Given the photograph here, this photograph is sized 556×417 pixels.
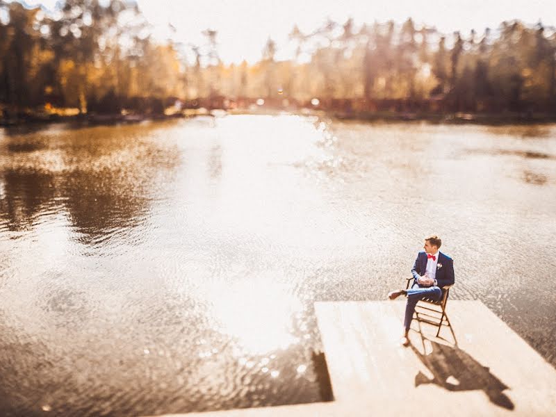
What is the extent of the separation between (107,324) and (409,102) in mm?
74006

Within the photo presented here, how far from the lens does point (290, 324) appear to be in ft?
22.1

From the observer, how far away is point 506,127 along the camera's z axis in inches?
2032

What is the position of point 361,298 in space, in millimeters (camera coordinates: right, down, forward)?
(1482, 1604, 7457)

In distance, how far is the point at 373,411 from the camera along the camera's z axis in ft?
14.8

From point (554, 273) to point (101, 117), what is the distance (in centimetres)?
6013

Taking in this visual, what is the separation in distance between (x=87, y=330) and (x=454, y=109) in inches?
2999

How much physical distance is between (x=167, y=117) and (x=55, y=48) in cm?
2410

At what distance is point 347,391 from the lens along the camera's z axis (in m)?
4.82

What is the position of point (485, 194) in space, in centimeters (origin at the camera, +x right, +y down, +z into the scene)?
(799, -52, 1597)

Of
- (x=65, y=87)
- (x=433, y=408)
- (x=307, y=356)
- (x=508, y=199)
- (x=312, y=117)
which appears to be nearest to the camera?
(x=433, y=408)

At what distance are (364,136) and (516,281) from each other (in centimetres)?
3098

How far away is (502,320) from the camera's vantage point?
665cm

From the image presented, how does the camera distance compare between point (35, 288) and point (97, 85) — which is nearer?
point (35, 288)

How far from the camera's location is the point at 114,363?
18.9ft

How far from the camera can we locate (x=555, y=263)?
9.18m

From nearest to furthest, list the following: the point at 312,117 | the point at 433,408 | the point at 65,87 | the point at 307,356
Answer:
the point at 433,408 → the point at 307,356 → the point at 65,87 → the point at 312,117

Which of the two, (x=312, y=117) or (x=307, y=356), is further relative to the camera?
(x=312, y=117)

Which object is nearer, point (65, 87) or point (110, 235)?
point (110, 235)

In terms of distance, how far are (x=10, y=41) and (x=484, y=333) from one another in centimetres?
7041

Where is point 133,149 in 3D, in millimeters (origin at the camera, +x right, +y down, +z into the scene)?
(-9503, -3875, 28031)

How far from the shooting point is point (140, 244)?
1025 cm

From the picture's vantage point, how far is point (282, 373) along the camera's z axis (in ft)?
18.3
